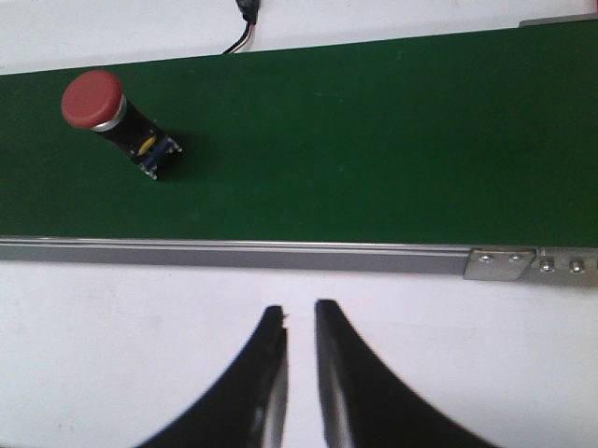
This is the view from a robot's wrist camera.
Query: Width across the red button, please. (in cm) Round it.
Result: ~4 cm.
Query: Estimate the camera's range to the red button. (in cm) Round it.
Result: ~25 cm.
